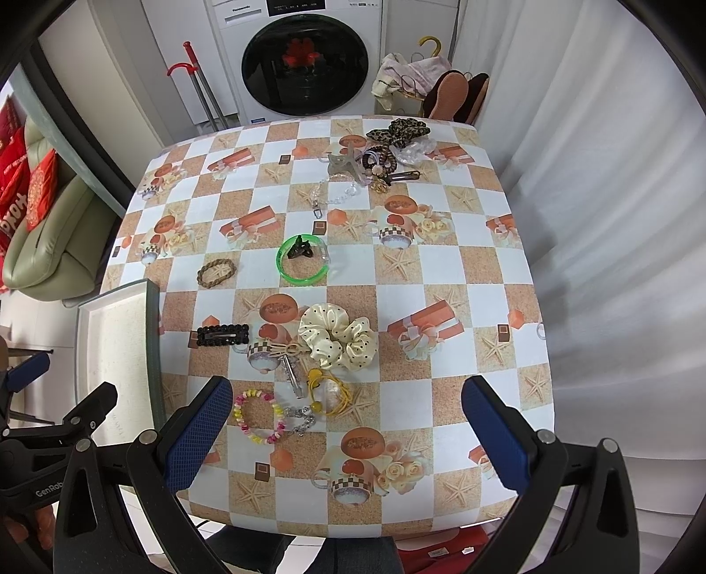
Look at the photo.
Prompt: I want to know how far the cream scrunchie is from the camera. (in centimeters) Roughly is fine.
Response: About 33 centimeters.

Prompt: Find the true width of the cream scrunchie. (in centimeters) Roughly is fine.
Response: About 7 centimeters.

